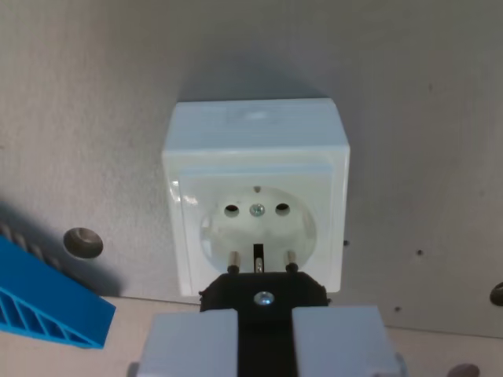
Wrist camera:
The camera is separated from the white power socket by 6.0 in.
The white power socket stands 2.0 in high.
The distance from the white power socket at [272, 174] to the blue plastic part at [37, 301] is 4.9 in.
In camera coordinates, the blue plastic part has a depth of 8.1 in.
